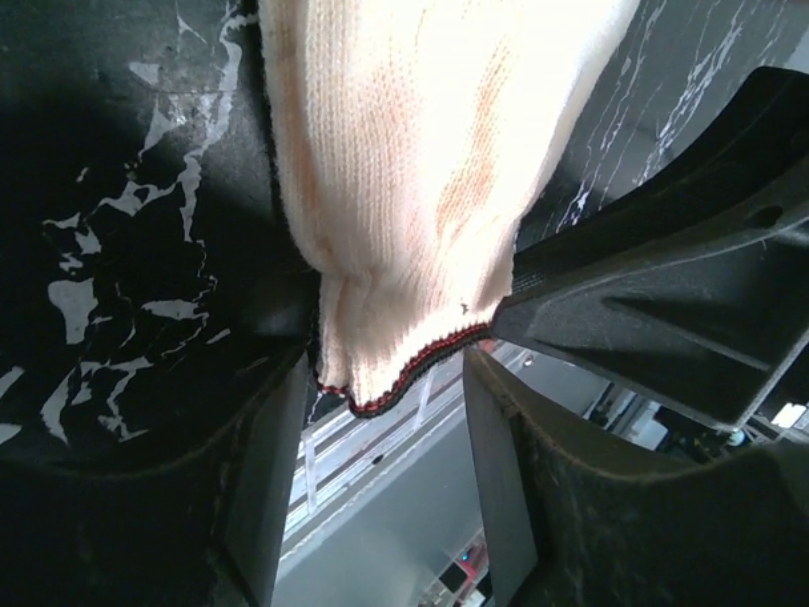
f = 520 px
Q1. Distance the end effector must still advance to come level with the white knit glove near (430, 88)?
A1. 0.016 m

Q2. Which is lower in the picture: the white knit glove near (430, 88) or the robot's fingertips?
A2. the robot's fingertips

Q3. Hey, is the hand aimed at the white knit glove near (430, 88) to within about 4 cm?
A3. no

